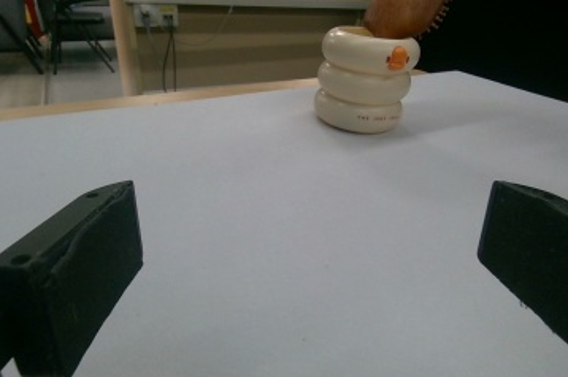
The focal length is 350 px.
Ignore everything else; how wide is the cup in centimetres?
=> 9.7 centimetres
